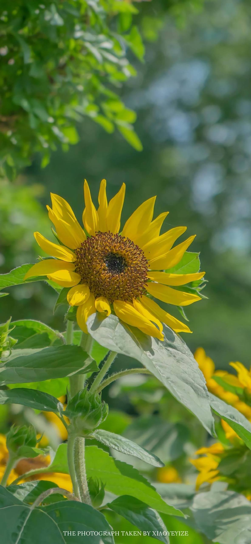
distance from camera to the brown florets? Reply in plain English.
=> The camera is 60.8 centimeters from the brown florets.
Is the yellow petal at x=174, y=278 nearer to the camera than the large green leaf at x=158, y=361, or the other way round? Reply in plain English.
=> The large green leaf, I think.
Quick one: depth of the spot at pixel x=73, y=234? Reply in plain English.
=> I'd estimate 61.6 centimeters.
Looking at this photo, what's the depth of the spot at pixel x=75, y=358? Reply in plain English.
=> Somewhere near 54.9 centimeters.
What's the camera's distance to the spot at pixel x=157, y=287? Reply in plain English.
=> I'd estimate 61.0 centimeters.
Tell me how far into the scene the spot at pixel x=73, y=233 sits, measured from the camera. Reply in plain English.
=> It's 61.5 centimeters away.
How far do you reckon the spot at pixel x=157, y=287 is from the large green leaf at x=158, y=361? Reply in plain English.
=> Just about 9.8 centimeters.
